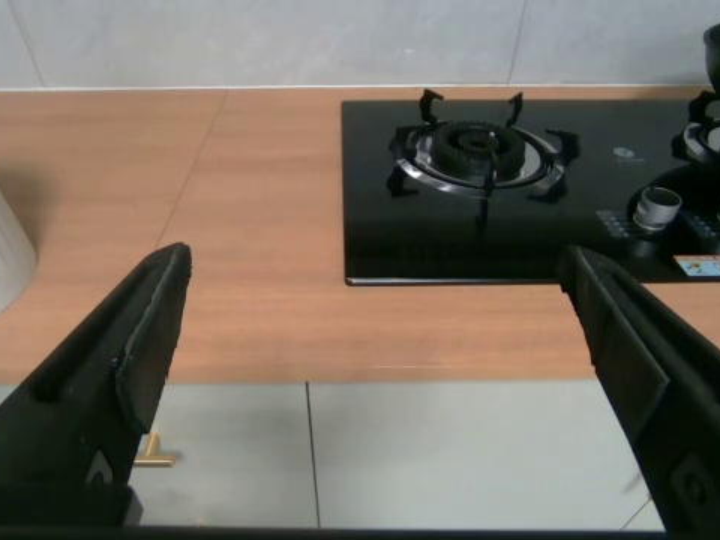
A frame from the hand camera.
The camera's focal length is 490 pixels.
### Tell me if point <711, 176> is beyond 50 inches from the camera.
no

### Can you tell how far point <281, 422> is from the camera in inches?
Maybe 19 inches.

### Going by depth from the camera, is point <503, 497> the nearer one relative to point <393, 435>?
no

### What's the camera's distance to point <365, 246> in inches?
Its depth is about 20 inches.

### Check whether the distance from the camera to point <597, 435> exceeds 30 inches.
no

### Estimate the distance between the camera and point <318, 446>. Report lengths in inches.
Close to 21 inches.

